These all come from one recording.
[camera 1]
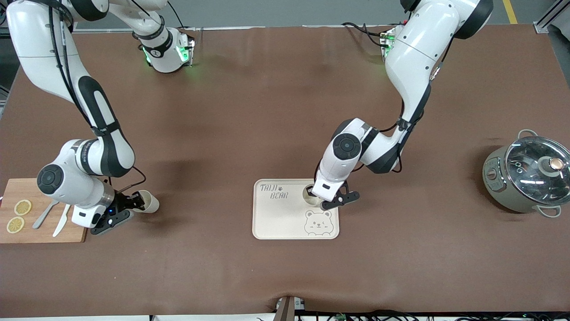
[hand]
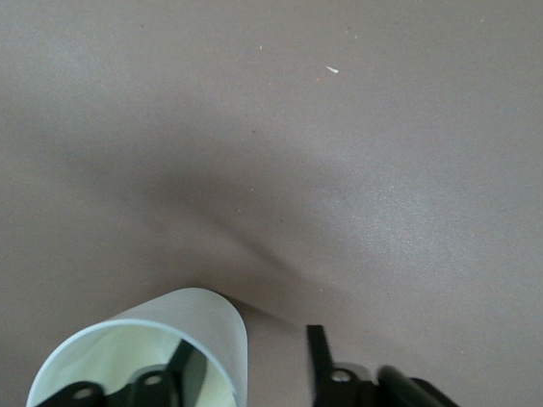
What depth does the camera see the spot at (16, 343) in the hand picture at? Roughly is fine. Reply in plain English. The range from the camera to the spot at (16, 343) in the hand picture is 203 mm.
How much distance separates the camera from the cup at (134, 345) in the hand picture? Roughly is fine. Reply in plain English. The distance between the lens and the cup at (134, 345) in the hand picture is 186 mm.
